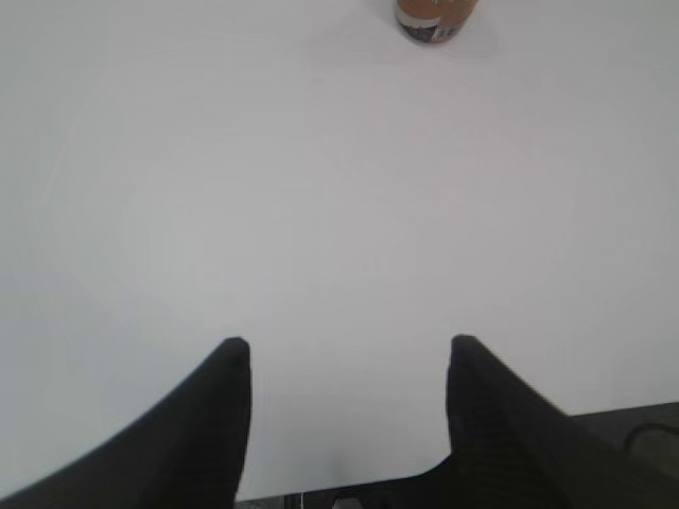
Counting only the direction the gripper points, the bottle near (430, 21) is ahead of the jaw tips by 0.307 m.
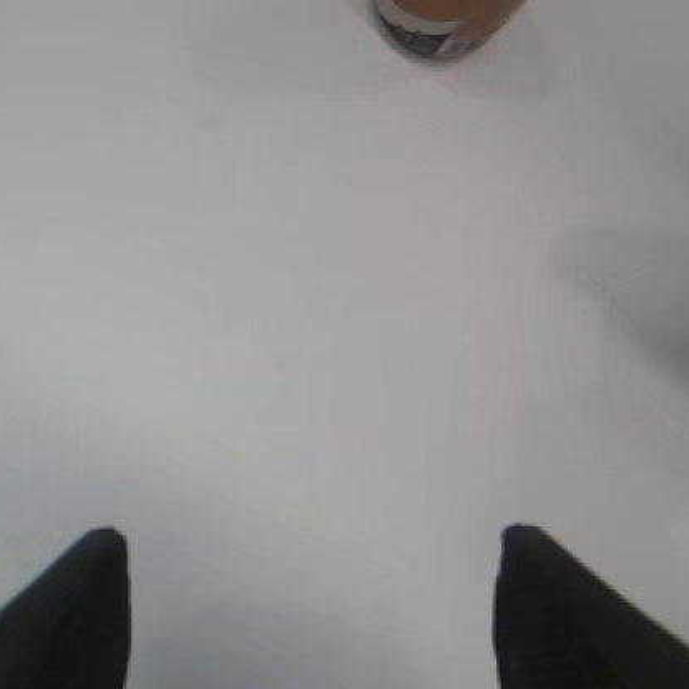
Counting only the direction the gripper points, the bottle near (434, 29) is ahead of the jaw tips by 0.237 m.
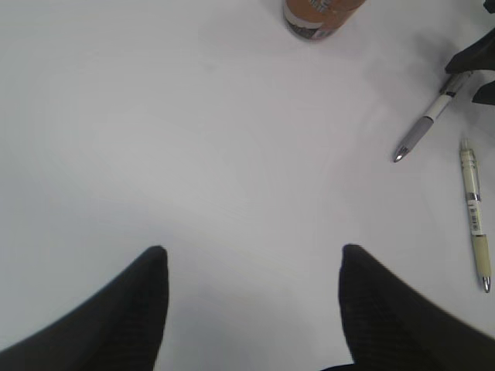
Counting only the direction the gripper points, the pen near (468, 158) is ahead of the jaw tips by 0.242 m.
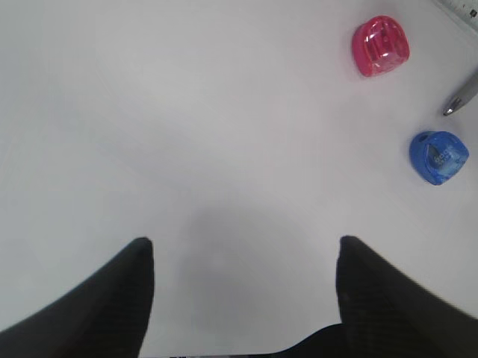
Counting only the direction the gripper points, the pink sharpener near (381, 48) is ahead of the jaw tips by 0.188 m.
